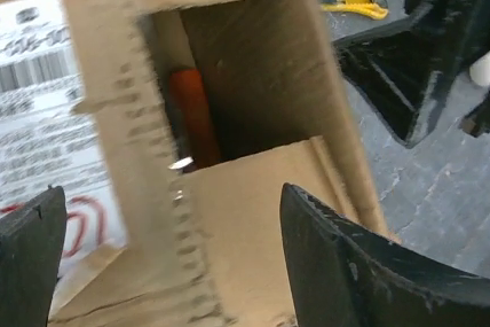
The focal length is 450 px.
How much farther forward along the gripper's pointing direction is the yellow cutter than the fingertips?
A) 32.1cm
B) 55.9cm
Answer: A
In the left-right direction, how far is the yellow cutter from the fingers?
A) left: 19.3cm
B) right: 19.3cm
Answer: B
Tell me which way, left or right, the TCP should go for the white label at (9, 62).
A) right
B) left
Answer: B
what's the forward distance to the white label from the fingertips along the gripper's axis
A) 6.0cm
B) 19.4cm
C) 13.1cm
D) 8.9cm
Answer: A
What distance is the box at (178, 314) from the robot's fingertips?
A) 6.6cm
B) 14.4cm
C) 31.7cm
Answer: A
